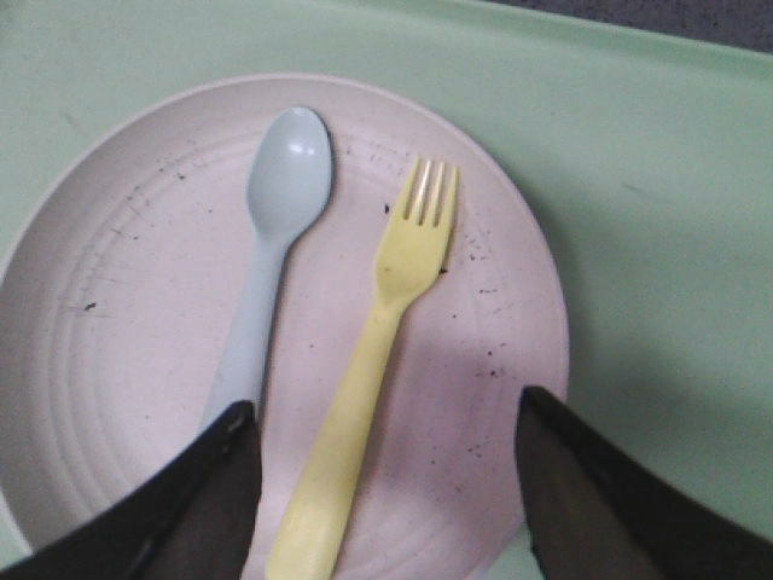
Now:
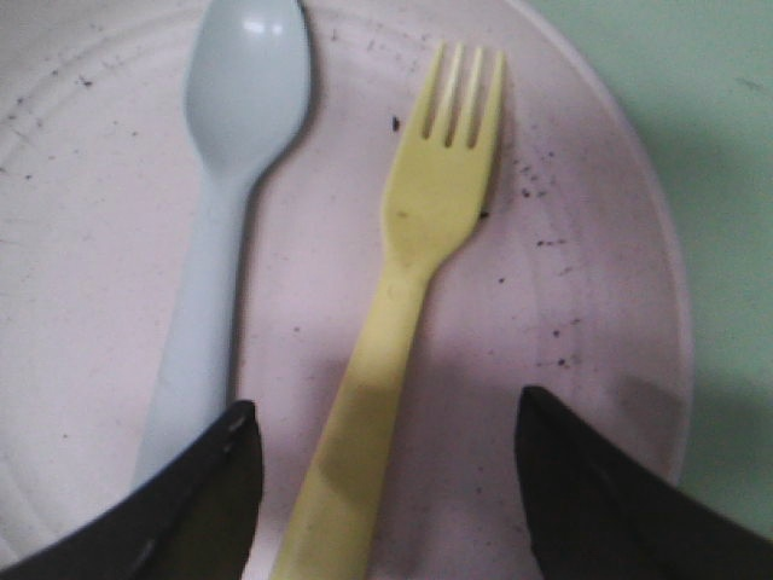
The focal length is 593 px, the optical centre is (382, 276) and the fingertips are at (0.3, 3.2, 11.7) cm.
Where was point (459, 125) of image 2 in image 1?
[428, 211]
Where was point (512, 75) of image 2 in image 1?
[463, 180]
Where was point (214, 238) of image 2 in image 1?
[260, 282]
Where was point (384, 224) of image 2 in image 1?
[375, 275]
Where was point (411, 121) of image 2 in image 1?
[396, 207]
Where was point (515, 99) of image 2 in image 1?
[465, 195]
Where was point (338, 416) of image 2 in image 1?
[336, 405]
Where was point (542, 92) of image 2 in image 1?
[482, 191]
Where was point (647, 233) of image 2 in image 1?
[545, 286]
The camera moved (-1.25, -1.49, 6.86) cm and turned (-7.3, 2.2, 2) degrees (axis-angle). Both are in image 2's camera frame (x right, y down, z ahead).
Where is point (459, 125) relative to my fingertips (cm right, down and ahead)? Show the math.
Same point in image 1: (428, 211)
Lens distortion: small
Corrected for the turn = (428, 211) rotated by (7.3, -2.2, -2) degrees = (402, 132)
Parallax in x = 402 - 459 = -57 px
Pixels from centre = 402 - 382 = 20 px
Depth = (focal length * move right - pixels from centre * move ahead) / parallax = (593 * (-1.25) - 20 * 6.86) / (-57) = (-741.25 - 137.2) / (-57) = -878.45 / (-57) = 15.4 cm
Right of the camera = (x - centre x) * depth / focal length = (459 - 382) * 15.4 / 593 = 2.0 cm
Down from the camera = (y - centre y) * depth / focal length = (125 - 276) * 15.4 / 593 = -3.9 cm
From the fingertips = (right, down, depth) - fingertips = (2.0, -3.9, 15.4) - (0.3, 3.2, 11.7) = (1.7, -7.1, 3.7) cm
Between the fingers? no
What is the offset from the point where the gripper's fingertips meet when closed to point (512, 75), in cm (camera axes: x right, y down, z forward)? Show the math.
Same point in image 1: (463, 180)
Lens distortion: small
Corrected for the turn = (463, 180) rotated by (7.3, -2.2, -2) degrees = (437, 99)
Parallax in x = 437 - 512 = -75 px
Pixels from centre = 437 - 382 = 55 px
Depth = (focal length * move right - pixels from centre * move ahead) / parallax = (593 * (-1.25) - 55 * 6.86) / (-75) = (-741.25 - 377.3) / (-75) = -1118.55 / (-75) = 14.9 cm
Right of the camera = (x - centre x) * depth / focal length = (512 - 382) * 14.9 / 593 = 3.3 cm
Down from the camera = (y - centre y) * depth / focal length = (75 - 276) * 14.9 / 593 = -5.1 cm
From the fingertips = (right, down, depth) - fingertips = (3.3, -5.1, 14.9) - (0.3, 3.2, 11.7) = (3.0, -8.3, 3.2) cm
Between the fingers? no
